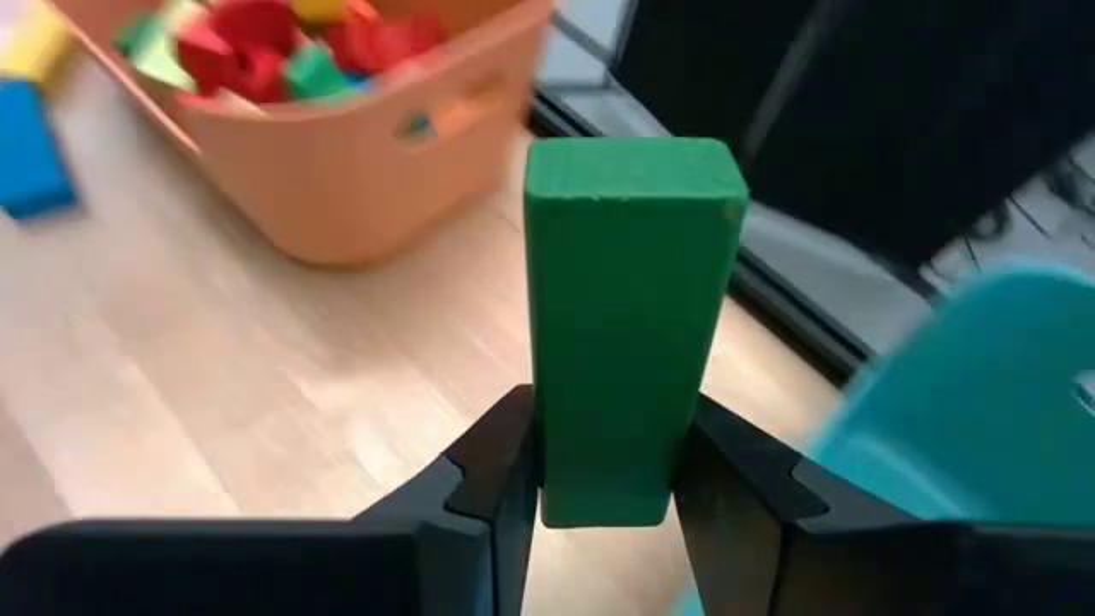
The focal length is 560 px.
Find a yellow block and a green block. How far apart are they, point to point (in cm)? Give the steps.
Yellow block: at (31, 59), depth ≈ 32.1 cm
Green block: at (637, 202), depth ≈ 6.3 cm
Gap across the image ≈ 34.0 cm
Depth gap = 32.1 - 6.3 = 25.8 cm
Distance = sqrt(gap across the image^2 + depth gap^2) = sqrt(34.0^2 + 25.8^2) = 42.7 cm
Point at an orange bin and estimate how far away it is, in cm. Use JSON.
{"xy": [339, 182], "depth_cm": 21.5}
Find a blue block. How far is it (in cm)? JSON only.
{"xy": [36, 185], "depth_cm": 27.9}
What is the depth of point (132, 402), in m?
0.244
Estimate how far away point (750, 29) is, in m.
1.224
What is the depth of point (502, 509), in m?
0.064
